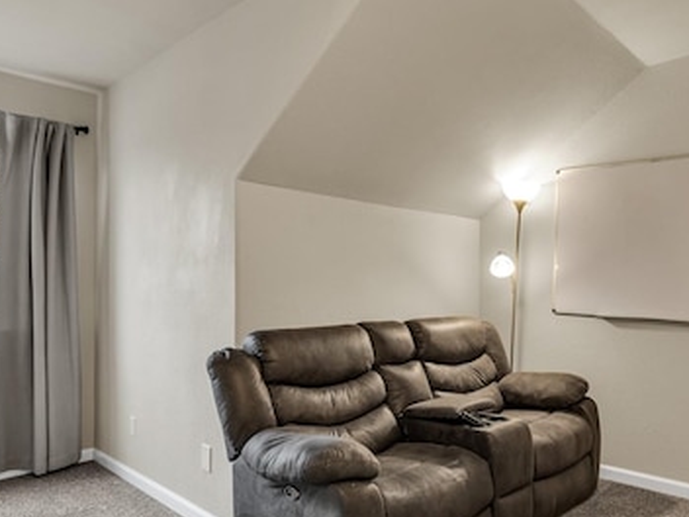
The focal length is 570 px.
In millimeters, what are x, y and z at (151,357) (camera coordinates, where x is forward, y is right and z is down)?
(3449, -1046, 566)

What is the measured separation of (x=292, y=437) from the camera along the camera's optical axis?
2.10 m

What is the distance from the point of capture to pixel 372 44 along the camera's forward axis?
7.97 feet

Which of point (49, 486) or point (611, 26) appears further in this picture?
point (49, 486)

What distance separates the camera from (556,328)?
346cm

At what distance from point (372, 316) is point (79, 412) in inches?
82.1

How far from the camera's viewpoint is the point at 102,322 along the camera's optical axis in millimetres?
4060

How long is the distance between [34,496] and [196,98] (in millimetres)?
2370

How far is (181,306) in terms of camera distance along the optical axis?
3.17 meters

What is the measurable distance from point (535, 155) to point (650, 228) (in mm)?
880

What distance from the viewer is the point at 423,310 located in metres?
3.56

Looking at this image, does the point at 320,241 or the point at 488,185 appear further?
the point at 488,185

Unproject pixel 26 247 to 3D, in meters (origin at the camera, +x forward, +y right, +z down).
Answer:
(3.85, -1.84, -0.05)

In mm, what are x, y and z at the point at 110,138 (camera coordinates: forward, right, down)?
(4077, -1450, -762)

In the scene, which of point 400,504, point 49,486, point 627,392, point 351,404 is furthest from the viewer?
point 49,486

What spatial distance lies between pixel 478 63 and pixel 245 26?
1.10m

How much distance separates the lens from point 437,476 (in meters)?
2.07

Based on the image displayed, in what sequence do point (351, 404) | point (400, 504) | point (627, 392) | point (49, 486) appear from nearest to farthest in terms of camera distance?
1. point (400, 504)
2. point (351, 404)
3. point (627, 392)
4. point (49, 486)

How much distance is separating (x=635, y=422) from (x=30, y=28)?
3858 mm

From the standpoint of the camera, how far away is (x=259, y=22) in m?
2.75

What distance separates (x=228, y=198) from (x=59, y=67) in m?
1.72

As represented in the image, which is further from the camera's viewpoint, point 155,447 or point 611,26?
point 155,447

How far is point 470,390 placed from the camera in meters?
3.06
